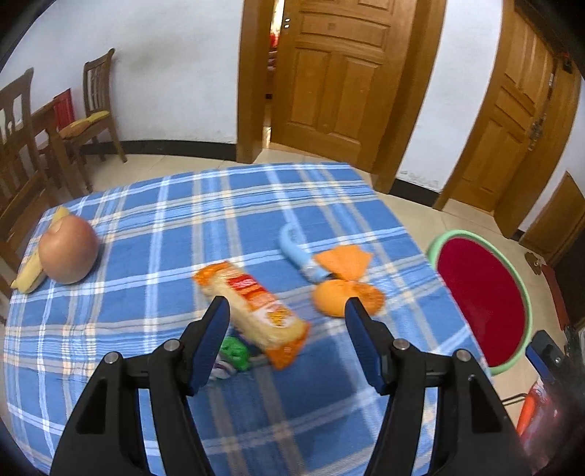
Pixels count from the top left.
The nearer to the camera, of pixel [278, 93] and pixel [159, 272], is pixel [159, 272].
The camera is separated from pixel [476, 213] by 1.38 m.
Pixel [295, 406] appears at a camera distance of 0.13 m.
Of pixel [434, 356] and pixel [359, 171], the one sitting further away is pixel [359, 171].
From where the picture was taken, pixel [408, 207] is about 1.25 m away.
